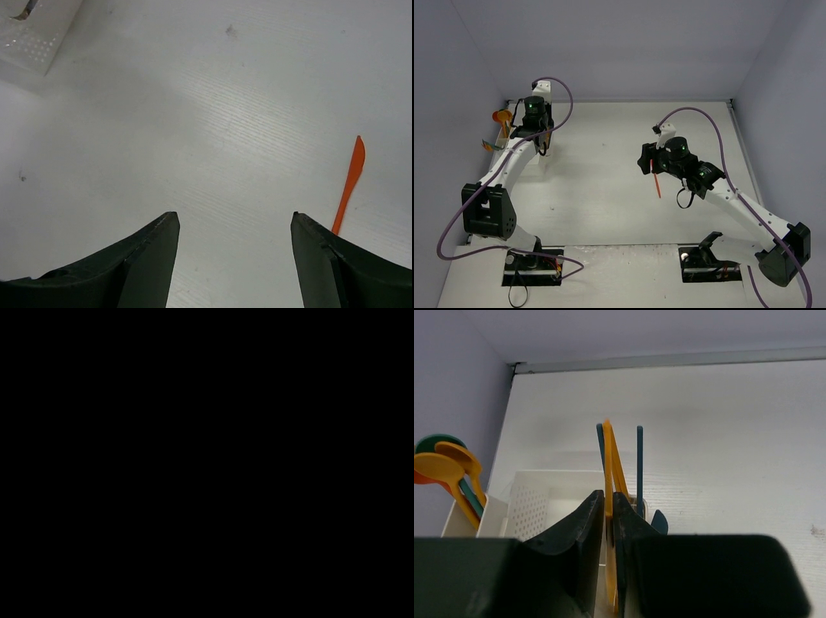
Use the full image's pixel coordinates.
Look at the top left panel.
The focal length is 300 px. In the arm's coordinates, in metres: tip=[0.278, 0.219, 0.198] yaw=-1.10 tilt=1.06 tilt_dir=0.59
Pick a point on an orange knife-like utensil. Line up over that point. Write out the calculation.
Orange knife-like utensil: at (350, 187)
Where the gripper would land: (272, 227)
Error right in the picture ≈ 0.085 m
Error up in the picture ≈ 0.042 m
Picture right, in the arm's axes = (cos(yaw), sin(yaw)) = (cos(-1.10), sin(-1.10)) = (0.454, -0.891)
Picture up, in the arm's axes = (-sin(yaw), cos(yaw)) = (0.891, 0.454)
Move = error right × picture right + error up × picture up = 0.085 × (0.454, -0.891) + 0.042 × (0.891, 0.454) = (0.076, -0.057) m
Target = tip + move = (0.278, 0.219) + (0.076, -0.057) = (0.354, 0.162) m
Distance to move = √(0.076² + (-0.057)²) = 0.095 m
Lined up before moving (within 0.02 m)? 0.095 ≥ 0.02, so no
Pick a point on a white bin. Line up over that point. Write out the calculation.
White bin: at (29, 34)
Where the gripper would land: (272, 227)
Error right in the picture ≈ -0.300 m
Error up in the picture ≈ 0.248 m
Picture right, in the arm's axes = (cos(yaw), sin(yaw)) = (cos(-1.10), sin(-1.10)) = (0.454, -0.891)
Picture up, in the arm's axes = (-sin(yaw), cos(yaw)) = (0.891, 0.454)
Move = error right × picture right + error up × picture up = -0.300 × (0.454, -0.891) + 0.248 × (0.891, 0.454) = (0.085, 0.380) m
Target = tip + move = (0.278, 0.219) + (0.085, 0.380) = (0.363, 0.599) m
Distance to move = √(0.085² + 0.380²) = 0.389 m
Lined up before moving (within 0.02 m)? 0.389 ≥ 0.02, so no
